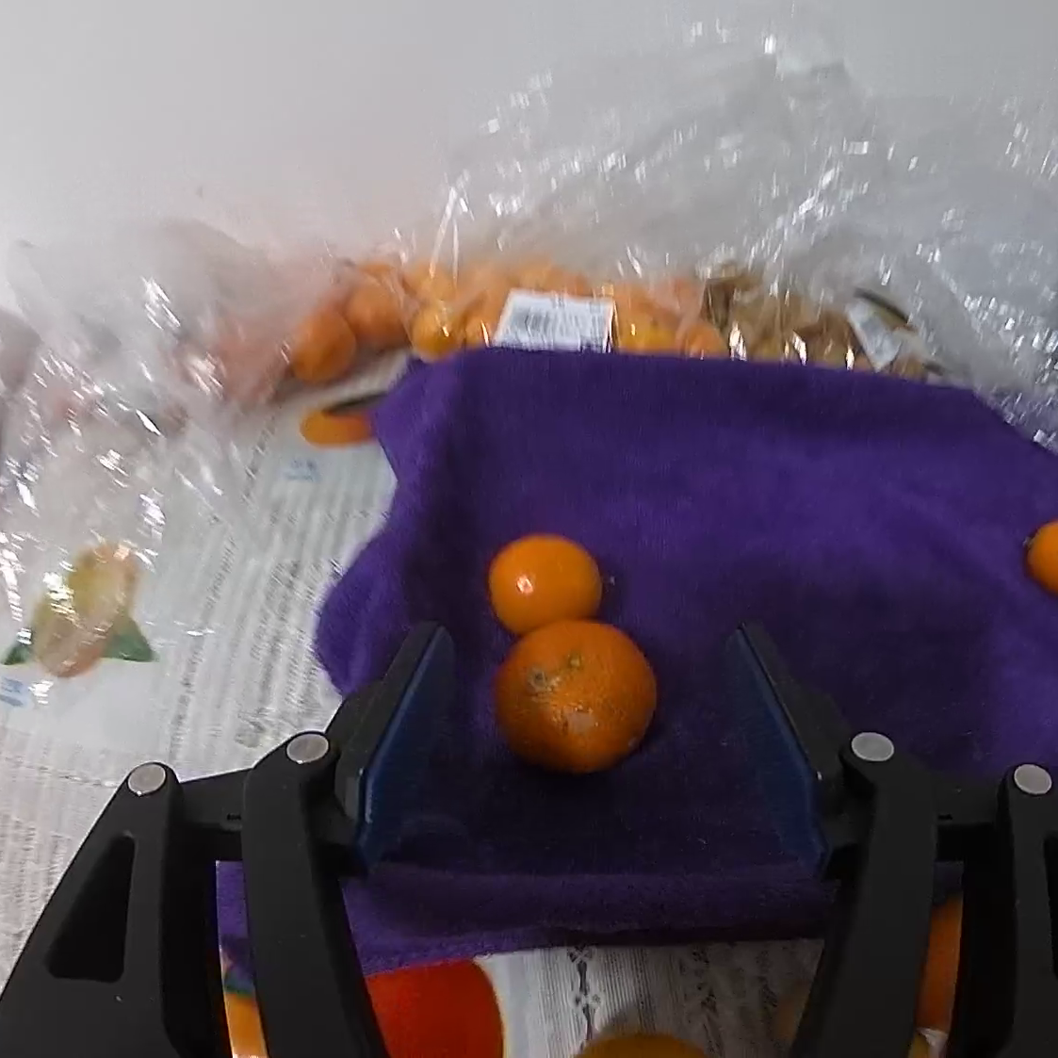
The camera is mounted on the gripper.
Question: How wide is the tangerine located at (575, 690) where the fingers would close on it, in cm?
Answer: roughly 4.1 cm

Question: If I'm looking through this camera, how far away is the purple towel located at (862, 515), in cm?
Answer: roughly 22.3 cm

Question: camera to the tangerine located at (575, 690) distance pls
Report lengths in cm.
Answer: roughly 13.4 cm

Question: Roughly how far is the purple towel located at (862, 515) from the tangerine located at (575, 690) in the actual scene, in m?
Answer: roughly 0.152 m

